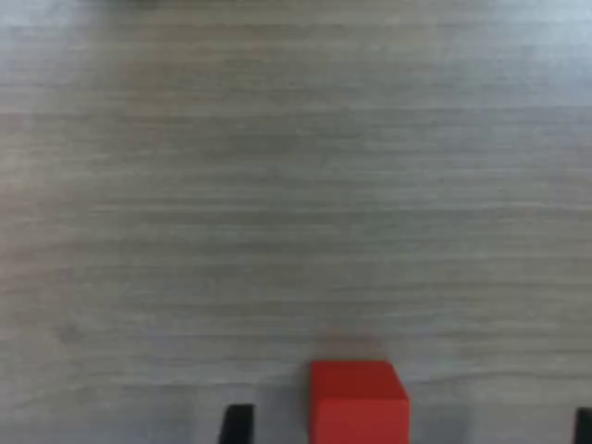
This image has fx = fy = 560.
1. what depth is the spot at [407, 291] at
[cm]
17.5 cm
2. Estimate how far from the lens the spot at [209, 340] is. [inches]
6.9 in
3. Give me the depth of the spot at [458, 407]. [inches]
7.2 in
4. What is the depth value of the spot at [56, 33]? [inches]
6.2 in
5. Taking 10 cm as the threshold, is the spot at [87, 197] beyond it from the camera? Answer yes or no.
yes
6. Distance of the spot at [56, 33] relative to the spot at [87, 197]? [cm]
4.6 cm
